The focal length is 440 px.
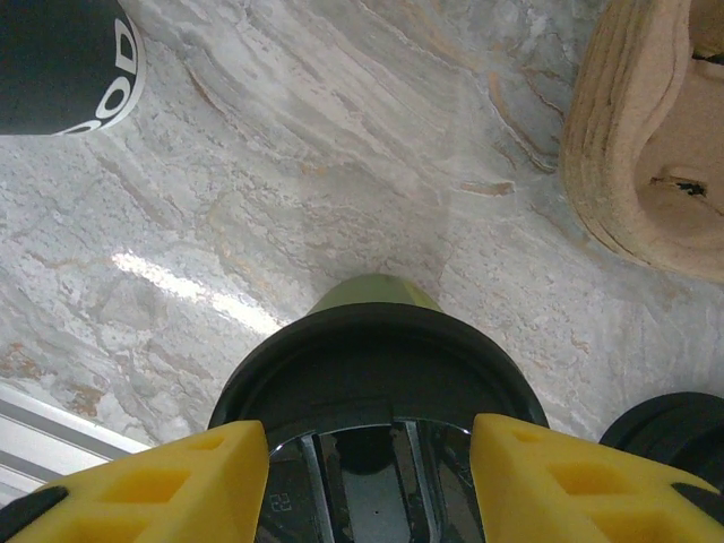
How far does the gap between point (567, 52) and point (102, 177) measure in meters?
0.22

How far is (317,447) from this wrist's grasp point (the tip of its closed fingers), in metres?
0.01

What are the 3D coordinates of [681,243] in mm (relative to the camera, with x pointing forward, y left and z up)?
(134, -98, 9)

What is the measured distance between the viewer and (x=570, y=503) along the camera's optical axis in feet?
0.19

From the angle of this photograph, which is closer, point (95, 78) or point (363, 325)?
point (363, 325)

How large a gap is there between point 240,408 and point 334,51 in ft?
0.52

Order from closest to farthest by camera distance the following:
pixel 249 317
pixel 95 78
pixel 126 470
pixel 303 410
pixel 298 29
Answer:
pixel 126 470 → pixel 303 410 → pixel 95 78 → pixel 298 29 → pixel 249 317

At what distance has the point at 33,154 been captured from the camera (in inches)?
8.12

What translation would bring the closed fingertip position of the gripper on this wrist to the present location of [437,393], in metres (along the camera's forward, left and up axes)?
(0.004, -0.015, 0.009)

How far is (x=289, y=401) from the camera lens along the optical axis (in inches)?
3.94

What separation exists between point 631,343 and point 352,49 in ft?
0.64

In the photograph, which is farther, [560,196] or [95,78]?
[560,196]

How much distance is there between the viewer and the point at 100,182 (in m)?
0.21

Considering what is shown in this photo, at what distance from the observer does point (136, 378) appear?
0.751 feet

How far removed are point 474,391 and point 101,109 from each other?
0.17m

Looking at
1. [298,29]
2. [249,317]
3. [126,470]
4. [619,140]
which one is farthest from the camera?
[249,317]

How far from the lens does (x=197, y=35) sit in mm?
194

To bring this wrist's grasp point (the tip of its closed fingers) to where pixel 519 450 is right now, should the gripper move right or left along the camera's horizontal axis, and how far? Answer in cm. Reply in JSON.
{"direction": "right", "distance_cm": 2.5}

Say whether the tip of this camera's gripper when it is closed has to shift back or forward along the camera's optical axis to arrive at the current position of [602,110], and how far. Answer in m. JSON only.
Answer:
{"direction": "forward", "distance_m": 0.041}

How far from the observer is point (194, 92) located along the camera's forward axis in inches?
7.82

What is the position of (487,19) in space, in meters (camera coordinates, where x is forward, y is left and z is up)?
(0.189, -0.053, 0.109)

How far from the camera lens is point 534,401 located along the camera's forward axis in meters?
0.11

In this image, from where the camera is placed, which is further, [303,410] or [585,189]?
[585,189]

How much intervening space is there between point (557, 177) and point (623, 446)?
0.445ft

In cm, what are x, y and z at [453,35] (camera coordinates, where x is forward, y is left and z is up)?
(19.1, -3.9, 10.3)

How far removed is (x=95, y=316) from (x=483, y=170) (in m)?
0.20

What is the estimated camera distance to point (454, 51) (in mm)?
192
